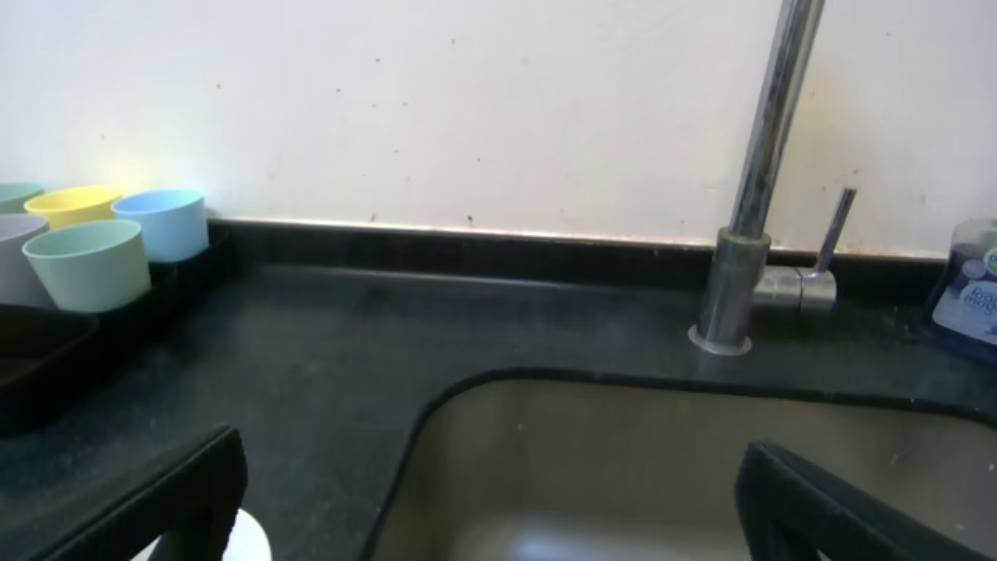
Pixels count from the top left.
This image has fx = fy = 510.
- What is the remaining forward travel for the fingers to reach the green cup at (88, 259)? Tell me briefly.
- Estimated 0.25 m.
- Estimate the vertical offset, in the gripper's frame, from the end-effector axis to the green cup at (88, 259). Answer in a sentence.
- Go 0.08 m down.
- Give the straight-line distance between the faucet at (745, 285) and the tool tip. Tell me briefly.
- 0.33 m.
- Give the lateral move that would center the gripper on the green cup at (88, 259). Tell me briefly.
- From here, 0.30 m to the left.
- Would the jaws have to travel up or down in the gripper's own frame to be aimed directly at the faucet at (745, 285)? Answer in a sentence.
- You'd move down.
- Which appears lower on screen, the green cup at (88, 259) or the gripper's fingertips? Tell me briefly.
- The gripper's fingertips are lower in the image.
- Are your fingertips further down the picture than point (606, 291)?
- Yes.
